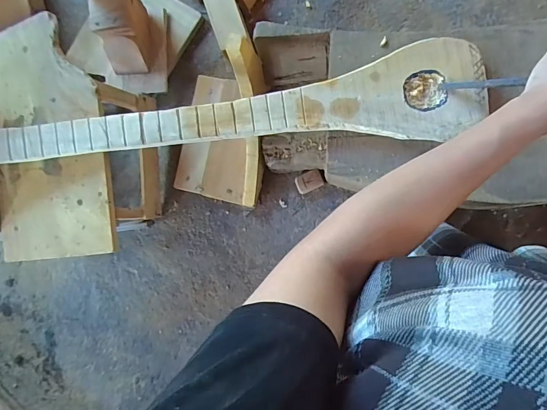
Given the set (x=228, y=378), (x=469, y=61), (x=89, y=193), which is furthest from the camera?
(x=89, y=193)

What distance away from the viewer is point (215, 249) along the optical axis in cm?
67.7

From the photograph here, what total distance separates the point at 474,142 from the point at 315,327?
7.68 inches

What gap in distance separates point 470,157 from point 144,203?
20.75 inches

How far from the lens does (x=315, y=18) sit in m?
0.651

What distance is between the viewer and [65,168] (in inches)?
21.30

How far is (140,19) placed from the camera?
66.7 cm

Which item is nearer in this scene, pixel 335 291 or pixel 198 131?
pixel 335 291

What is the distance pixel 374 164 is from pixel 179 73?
429mm

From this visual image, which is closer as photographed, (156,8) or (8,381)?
(156,8)

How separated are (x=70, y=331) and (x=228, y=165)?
17.26 inches

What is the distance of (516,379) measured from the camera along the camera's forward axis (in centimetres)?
13.9

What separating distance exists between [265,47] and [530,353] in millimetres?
476

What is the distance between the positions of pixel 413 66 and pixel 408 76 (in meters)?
0.012

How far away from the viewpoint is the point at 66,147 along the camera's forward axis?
50.8cm

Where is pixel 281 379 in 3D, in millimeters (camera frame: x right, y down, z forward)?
(4, 86, 188)

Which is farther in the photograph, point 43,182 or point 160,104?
point 160,104

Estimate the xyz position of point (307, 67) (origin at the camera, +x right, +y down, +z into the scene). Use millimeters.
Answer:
(49, -196, 536)

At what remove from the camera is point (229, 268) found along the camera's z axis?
0.668m

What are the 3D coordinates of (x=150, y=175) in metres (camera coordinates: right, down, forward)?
(-0.210, -0.050, 0.673)

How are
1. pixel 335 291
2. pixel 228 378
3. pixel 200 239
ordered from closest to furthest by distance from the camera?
pixel 228 378, pixel 335 291, pixel 200 239

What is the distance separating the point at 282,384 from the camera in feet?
0.608

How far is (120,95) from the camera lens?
0.612m
